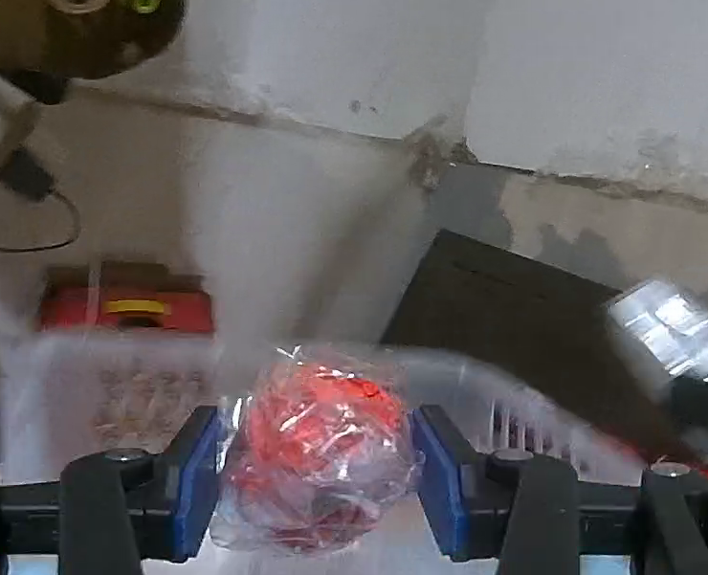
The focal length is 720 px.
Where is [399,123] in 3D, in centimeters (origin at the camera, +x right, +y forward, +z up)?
(8.5, 129.1, 30.0)

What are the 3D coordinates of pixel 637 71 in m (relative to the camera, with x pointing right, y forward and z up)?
(0.505, 1.151, 0.375)

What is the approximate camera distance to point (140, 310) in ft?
3.254

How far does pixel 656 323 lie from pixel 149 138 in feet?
2.791

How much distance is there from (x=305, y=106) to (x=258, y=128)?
9.8 centimetres

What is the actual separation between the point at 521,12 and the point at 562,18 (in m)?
0.094

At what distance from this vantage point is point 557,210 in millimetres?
1260

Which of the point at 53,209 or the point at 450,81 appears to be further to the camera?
the point at 450,81

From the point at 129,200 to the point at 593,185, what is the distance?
783 mm

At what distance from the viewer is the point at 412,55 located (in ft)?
4.140

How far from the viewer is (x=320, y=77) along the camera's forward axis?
3.737ft

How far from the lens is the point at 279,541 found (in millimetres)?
134

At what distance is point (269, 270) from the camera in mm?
1181

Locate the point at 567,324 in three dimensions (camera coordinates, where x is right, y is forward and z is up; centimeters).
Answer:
(36.1, 117.1, -6.4)

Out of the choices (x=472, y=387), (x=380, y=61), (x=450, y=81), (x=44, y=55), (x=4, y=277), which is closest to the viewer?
(x=472, y=387)

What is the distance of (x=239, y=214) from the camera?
110.6cm

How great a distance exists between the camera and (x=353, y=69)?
1181mm

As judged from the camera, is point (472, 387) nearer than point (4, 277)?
Yes

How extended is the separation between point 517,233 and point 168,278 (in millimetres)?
650

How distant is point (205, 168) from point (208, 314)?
0.728 ft

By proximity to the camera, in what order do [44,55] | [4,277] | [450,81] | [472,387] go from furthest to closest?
[450,81], [4,277], [44,55], [472,387]

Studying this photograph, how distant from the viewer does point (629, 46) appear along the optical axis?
45.71 inches

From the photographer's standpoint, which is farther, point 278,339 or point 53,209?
point 278,339
